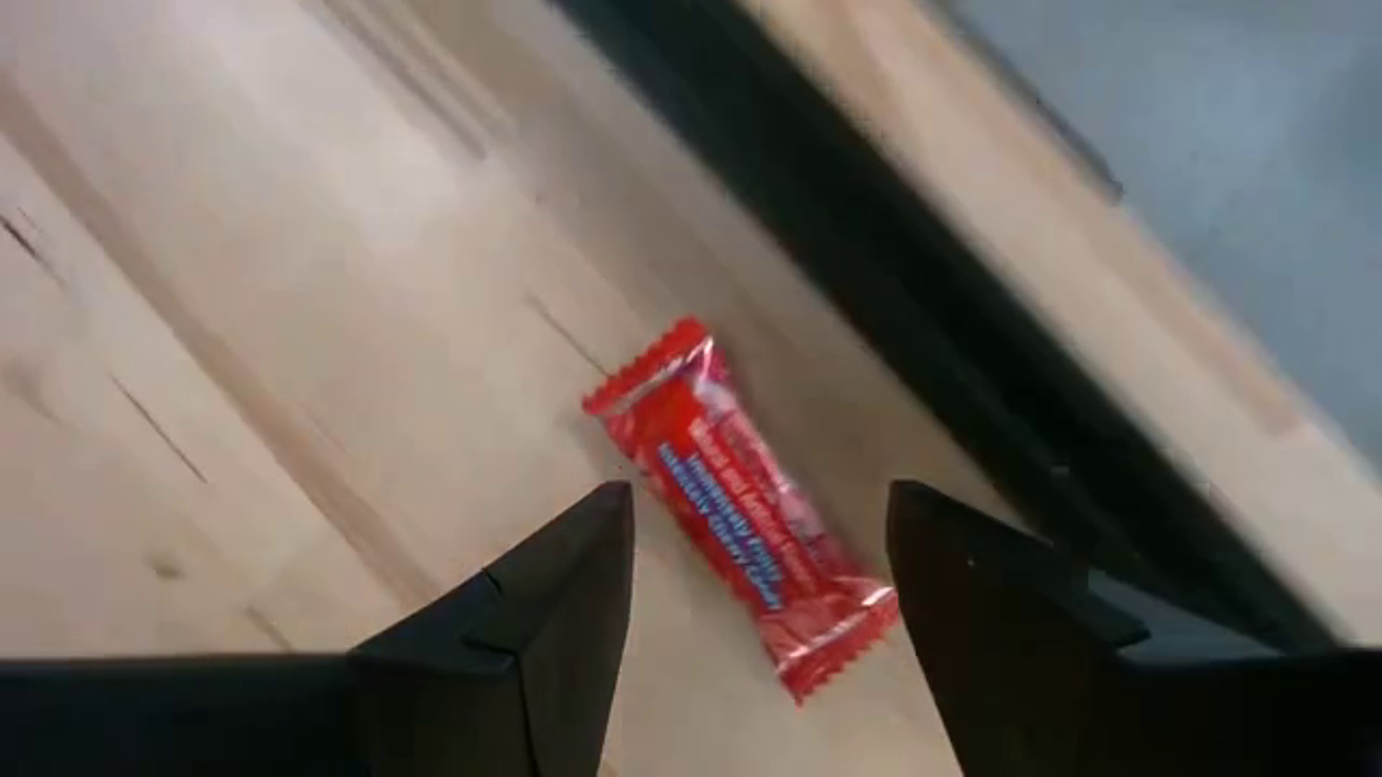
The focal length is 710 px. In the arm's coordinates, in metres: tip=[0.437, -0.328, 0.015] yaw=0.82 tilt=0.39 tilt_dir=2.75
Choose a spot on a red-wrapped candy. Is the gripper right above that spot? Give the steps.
Red-wrapped candy: at (670, 411)
Spot straight below the gripper: (774, 507)
Gap right in the picture ≈ -0.016 m
Gap up in the picture ≈ 0.015 m
Picture right, in the arm's axes = (cos(yaw), sin(yaw)) = (cos(0.82), sin(0.82)) = (0.682, 0.731)
Picture up, in the arm's axes = (-sin(yaw), cos(yaw)) = (-0.731, 0.682)
Move = gap right * picture right + gap up * picture up = -0.016 * (0.682, 0.731) + 0.015 * (-0.731, 0.682) = (-0.022, -0.001) m
Target = tip + move = (0.437, -0.328) + (-0.022, -0.001) = (0.415, -0.329) m
Distance to move = sqrt((-0.022)^2 + (-0.001)^2) = 0.022 m
Lined up (within 0.02 m)? 0.022 >= 0.02, so no
